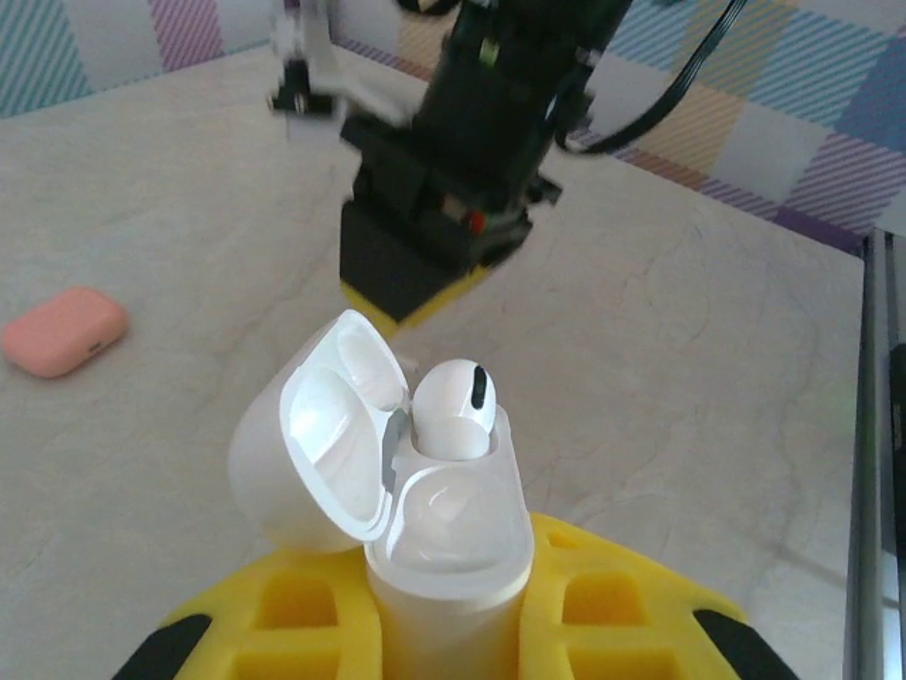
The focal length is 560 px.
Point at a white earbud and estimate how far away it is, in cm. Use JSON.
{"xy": [455, 403], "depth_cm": 9.3}
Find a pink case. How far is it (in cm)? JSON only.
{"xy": [67, 329], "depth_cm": 30.6}
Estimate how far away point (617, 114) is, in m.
0.658
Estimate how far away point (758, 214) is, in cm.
63.8
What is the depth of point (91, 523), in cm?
25.3
